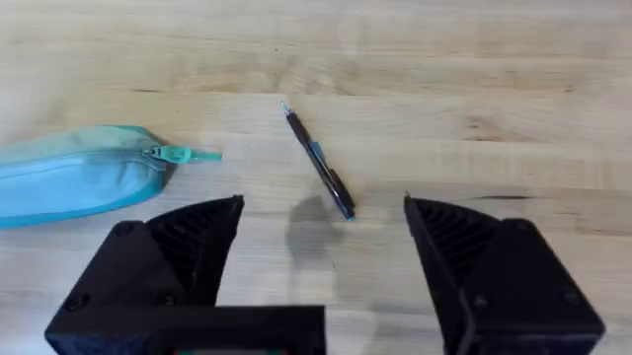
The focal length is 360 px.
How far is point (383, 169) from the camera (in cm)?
38.2
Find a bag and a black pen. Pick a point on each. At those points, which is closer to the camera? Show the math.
Bag: pixel (84, 172), depth ≈ 31.7 cm
Black pen: pixel (330, 177), depth ≈ 37.9 cm
Comparison: 31.7 < 37.9
Closer: bag
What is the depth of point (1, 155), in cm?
32.1
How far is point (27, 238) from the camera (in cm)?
39.9
